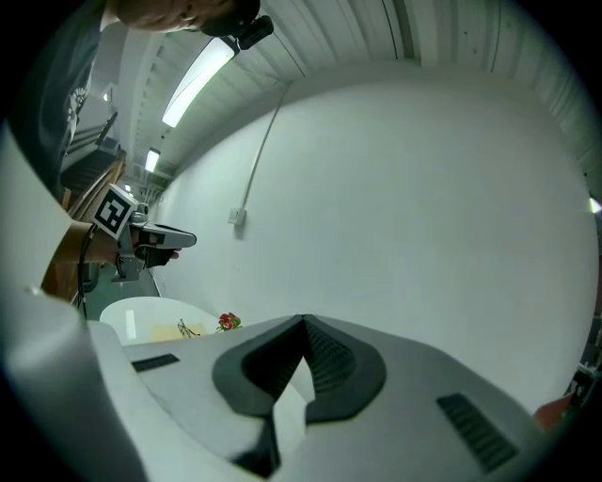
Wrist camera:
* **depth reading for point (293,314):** 49.0 cm
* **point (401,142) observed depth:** 39.9 cm
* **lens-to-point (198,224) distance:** 101.9 cm
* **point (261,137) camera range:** 80.0 cm
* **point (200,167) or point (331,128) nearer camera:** point (331,128)
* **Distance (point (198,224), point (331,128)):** 116.6 cm
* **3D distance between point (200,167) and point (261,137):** 107.8 cm
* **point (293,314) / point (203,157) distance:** 196.6 cm
